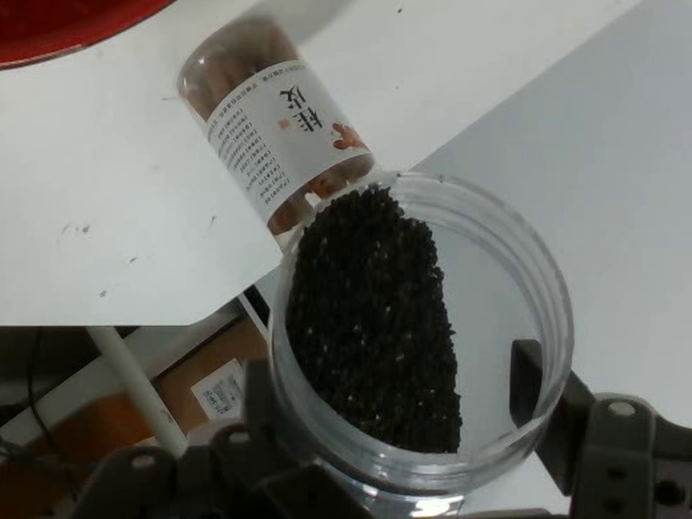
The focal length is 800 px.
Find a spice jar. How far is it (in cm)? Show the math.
Pixel: (275, 127)
Opposite edges: (218, 155), (319, 83)
Size in pixels = √((319 - 218)² + (155 - 83)²) = 124 px
Physical size ≈ 6.0 cm
Depth = focal length × physical size / size in pixels = 800 × 6.0 / 124 = 38.7 cm
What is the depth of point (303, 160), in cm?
37.0
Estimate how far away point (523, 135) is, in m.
0.959
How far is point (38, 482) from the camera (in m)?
1.379
